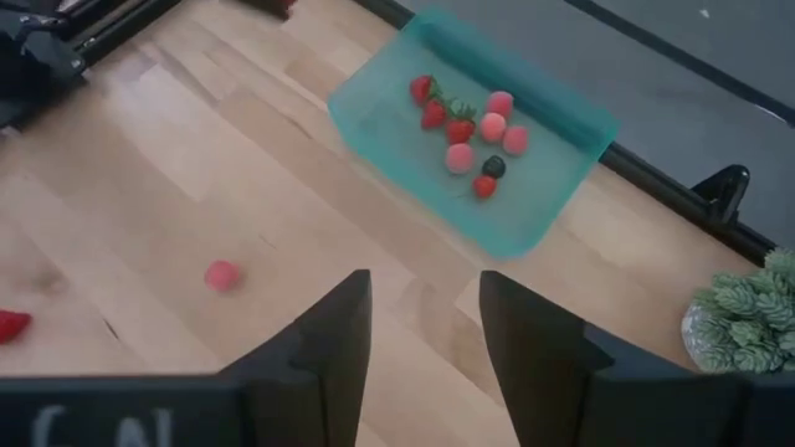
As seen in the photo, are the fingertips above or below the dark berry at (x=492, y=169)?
below
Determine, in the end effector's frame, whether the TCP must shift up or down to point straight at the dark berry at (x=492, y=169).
down
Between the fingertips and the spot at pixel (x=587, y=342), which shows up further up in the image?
the fingertips
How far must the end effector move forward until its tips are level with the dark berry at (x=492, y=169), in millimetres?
344 millimetres
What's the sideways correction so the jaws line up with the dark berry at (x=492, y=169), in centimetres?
9.2 centimetres to the right
